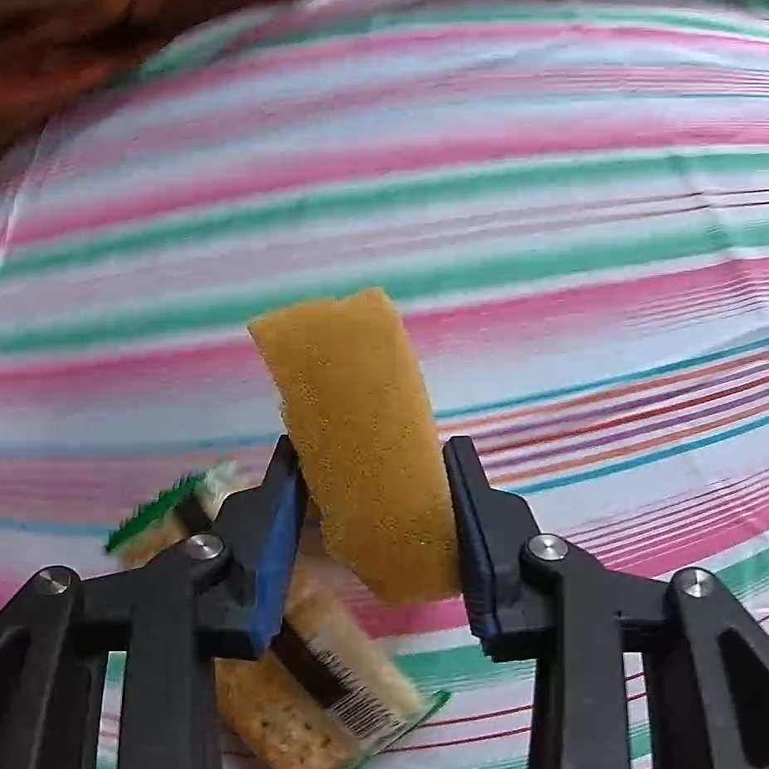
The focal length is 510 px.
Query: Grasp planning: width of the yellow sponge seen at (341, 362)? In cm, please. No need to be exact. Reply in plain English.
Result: The breadth of the yellow sponge seen at (341, 362) is about 3 centimetres.
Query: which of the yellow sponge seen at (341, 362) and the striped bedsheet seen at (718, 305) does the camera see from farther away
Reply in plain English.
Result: Looking at the yellow sponge seen at (341, 362) and the striped bedsheet seen at (718, 305), the one further back is the striped bedsheet.
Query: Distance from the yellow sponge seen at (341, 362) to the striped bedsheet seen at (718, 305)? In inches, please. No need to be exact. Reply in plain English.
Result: The vector from the striped bedsheet seen at (718, 305) to the yellow sponge seen at (341, 362) has a length of 6 inches.
